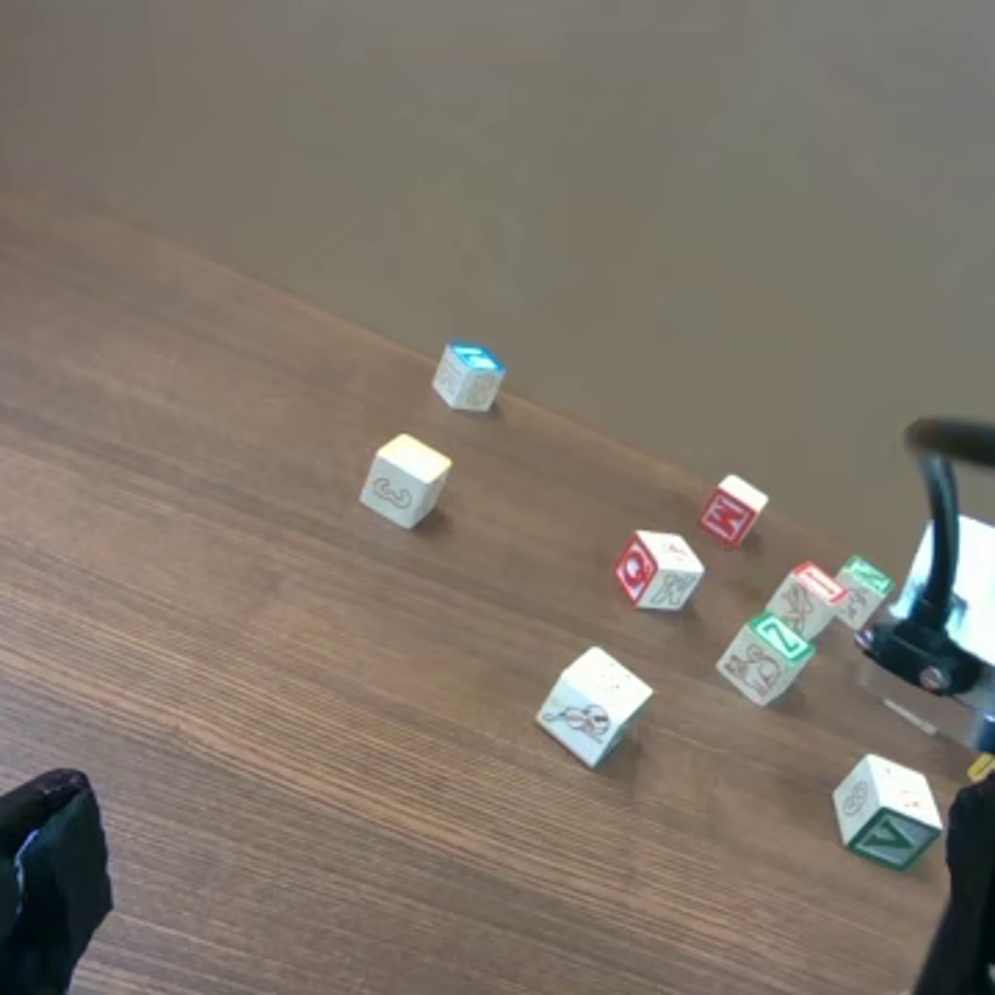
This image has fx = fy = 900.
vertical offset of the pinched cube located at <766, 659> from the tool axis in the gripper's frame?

Down by 187 millimetres.

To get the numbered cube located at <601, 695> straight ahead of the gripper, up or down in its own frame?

Down.

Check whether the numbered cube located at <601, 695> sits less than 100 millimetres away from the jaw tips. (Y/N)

N.

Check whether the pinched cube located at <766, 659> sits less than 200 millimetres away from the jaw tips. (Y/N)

N.

